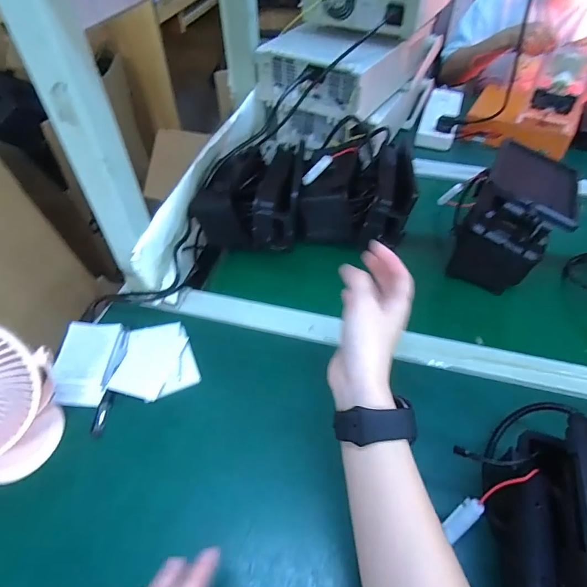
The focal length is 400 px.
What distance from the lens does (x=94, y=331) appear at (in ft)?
1.71

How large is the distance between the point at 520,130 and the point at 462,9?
45.2 centimetres

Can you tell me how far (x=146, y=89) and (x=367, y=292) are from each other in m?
1.67

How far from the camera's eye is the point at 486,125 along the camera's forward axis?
2.790 ft

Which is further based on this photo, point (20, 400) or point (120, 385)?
point (120, 385)

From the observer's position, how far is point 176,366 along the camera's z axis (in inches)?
19.67

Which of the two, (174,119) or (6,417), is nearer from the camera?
(6,417)

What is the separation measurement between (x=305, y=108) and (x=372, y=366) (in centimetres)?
59.0

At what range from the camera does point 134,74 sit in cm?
156.5

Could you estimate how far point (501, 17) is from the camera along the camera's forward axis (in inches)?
40.38

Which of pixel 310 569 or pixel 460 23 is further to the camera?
pixel 460 23

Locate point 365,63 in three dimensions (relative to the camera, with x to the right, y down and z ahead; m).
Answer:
(0.118, -0.376, 0.661)

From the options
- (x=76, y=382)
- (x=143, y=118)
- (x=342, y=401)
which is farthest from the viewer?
(x=143, y=118)

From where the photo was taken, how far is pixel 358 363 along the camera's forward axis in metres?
0.32

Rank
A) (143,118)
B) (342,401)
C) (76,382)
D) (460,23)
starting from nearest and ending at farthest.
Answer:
(342,401)
(76,382)
(460,23)
(143,118)

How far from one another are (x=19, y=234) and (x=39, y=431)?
0.44 metres

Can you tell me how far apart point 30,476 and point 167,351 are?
0.624 feet

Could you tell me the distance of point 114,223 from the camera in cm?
46.8

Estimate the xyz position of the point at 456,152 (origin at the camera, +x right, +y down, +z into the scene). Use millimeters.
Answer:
(344, -297, 850)

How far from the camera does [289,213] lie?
596mm

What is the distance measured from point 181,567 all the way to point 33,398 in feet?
0.72

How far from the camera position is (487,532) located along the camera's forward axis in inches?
15.03

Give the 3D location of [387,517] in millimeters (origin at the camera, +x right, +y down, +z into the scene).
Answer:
(67, 159, 288)
